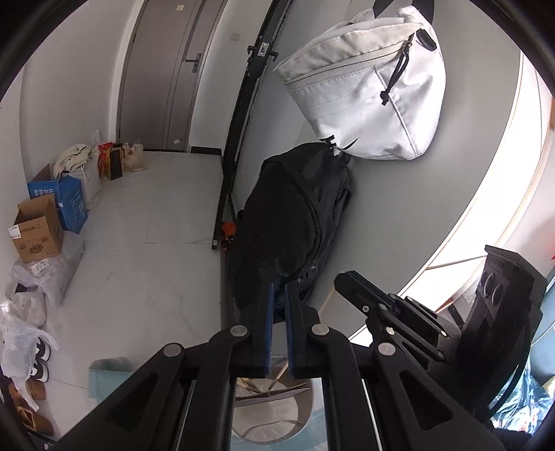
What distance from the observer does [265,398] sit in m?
0.201

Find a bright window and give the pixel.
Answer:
(503, 194)

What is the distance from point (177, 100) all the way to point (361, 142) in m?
2.158

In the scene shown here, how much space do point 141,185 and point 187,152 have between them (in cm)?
84.7

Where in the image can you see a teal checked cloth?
(108, 378)

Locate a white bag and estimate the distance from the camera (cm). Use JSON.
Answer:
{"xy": [368, 90], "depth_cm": 18.5}

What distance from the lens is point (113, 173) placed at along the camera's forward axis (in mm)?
1276

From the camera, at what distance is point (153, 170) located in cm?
156.7

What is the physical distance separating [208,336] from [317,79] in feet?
2.840

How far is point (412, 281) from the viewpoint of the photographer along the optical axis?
0.286 meters

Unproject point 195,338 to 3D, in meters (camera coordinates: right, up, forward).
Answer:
(-0.324, -0.398, 0.731)

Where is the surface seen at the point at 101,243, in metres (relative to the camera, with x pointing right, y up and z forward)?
(-0.951, -0.036, 0.870)

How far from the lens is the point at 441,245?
23.7cm

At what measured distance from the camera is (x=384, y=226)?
332 mm

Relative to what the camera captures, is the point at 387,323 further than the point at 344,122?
No

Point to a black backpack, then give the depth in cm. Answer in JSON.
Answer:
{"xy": [295, 222], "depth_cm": 35.8}

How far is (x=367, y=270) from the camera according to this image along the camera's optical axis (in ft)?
1.196

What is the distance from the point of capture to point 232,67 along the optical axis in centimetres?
155.1

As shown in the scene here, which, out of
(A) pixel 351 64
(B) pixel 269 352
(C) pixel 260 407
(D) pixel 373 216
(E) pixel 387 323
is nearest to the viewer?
(B) pixel 269 352

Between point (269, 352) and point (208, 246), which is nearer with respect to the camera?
point (269, 352)

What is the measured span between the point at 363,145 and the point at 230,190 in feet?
4.151
